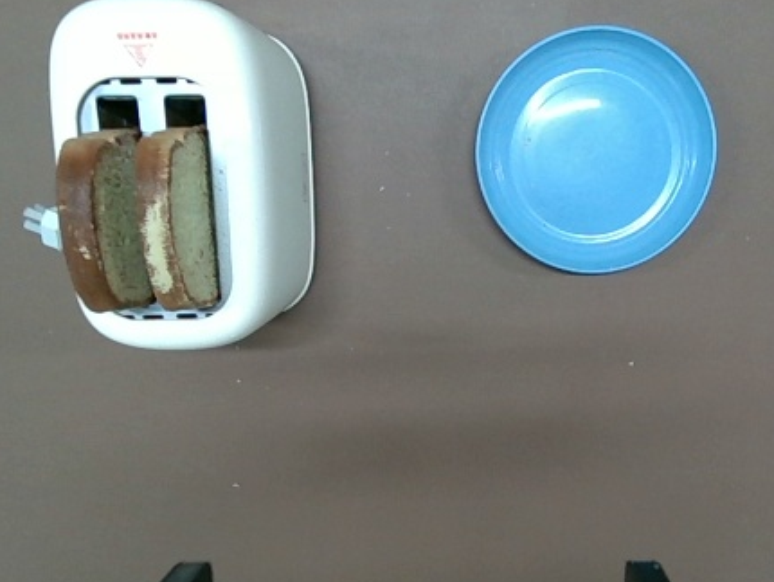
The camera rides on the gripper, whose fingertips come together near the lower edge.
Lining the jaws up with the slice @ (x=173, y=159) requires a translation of 6 inches left and 5 inches up.
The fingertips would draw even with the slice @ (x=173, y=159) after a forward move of 9 inches.
